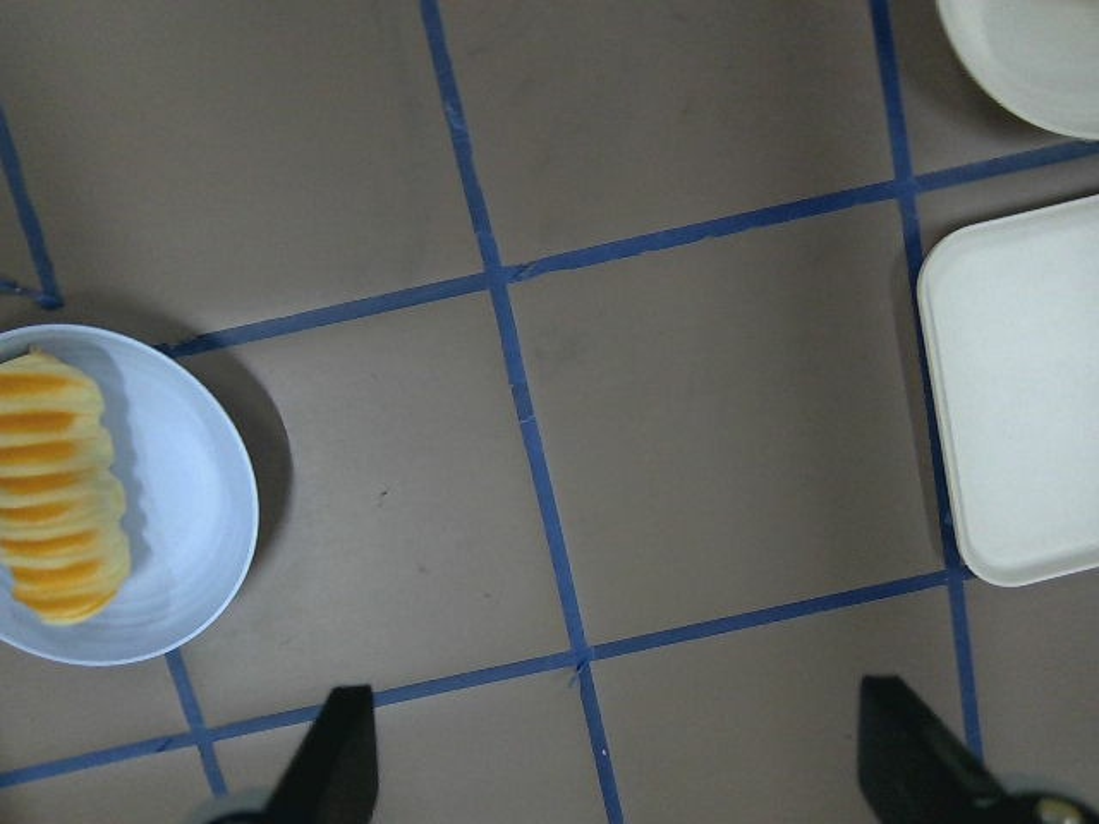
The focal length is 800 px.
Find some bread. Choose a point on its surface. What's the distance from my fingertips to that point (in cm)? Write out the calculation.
Where the fingertips would meet: at (611, 699), depth ≈ 16.0 cm
Bread: at (60, 488), depth ≈ 43.1 cm
Forward = object depth - fingertip depth = 43.1 - 16.0 = 27.1 cm
Right of the fingertips ≈ -27.8 cm
Down from the fingertips ≈ -1.6 cm
Total distance = √(forward² + right² + down²) = √(27.1² + (-27.8)² + (-1.6)²) = 38.9 cm
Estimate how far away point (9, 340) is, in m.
0.430
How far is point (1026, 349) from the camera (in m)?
0.469
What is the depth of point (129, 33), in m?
0.425
